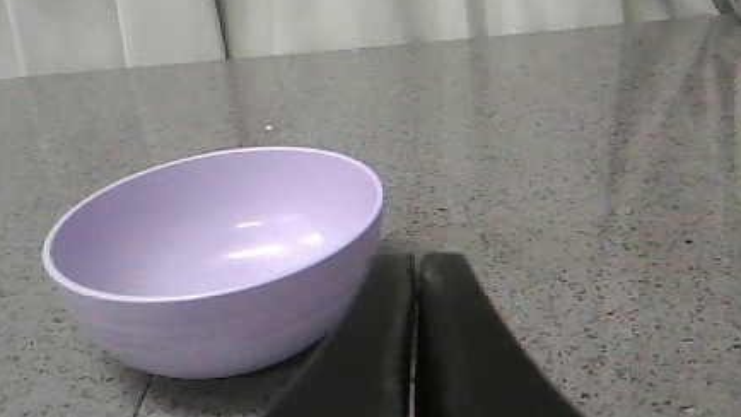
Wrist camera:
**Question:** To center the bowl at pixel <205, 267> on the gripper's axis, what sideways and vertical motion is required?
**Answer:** Left 9.3 cm / down 13.6 cm.

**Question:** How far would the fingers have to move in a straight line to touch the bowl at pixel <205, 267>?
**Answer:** 28.7 cm.

